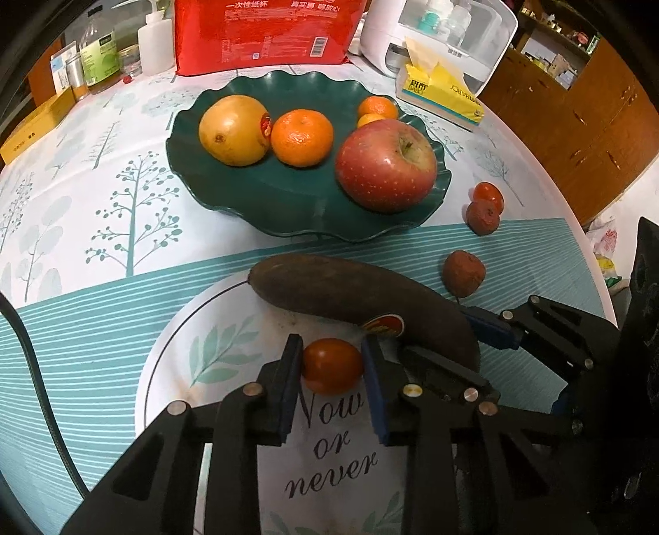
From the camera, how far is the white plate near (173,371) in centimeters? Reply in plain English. I'd say 11.0 cm.
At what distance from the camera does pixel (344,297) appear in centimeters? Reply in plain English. That's 11.8 cm.
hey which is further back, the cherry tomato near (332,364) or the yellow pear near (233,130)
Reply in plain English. The yellow pear sits farther back.
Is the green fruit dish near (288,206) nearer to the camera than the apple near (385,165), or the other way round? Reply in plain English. The apple, I think.
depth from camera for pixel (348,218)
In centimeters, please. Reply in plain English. The depth is 15.6 cm.
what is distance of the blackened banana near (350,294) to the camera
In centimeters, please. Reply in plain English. Around 11.8 cm.
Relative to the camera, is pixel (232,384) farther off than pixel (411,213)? no
